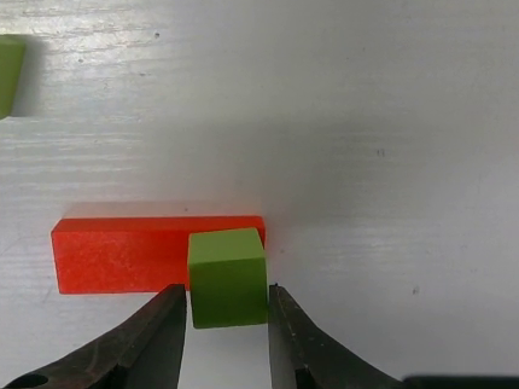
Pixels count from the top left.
Trimming one side off the image so that the red block at (103, 255) stays in, which side goes, the left or right? Answer in JSON.
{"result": "right"}
If the small green cube at (226, 259) stays put and the red block at (103, 255) is nudged so they touch, which way is the red block at (103, 255) nudged, right or left, as the camera sees it? Answer in JSON.
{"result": "right"}
